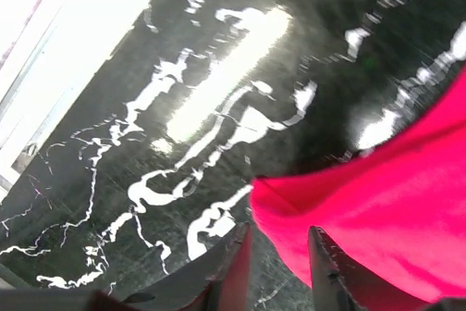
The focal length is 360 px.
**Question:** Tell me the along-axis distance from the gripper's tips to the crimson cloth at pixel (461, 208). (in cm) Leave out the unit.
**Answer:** 2.2

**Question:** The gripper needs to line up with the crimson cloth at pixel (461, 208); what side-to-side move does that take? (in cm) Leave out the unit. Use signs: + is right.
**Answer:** +8.7

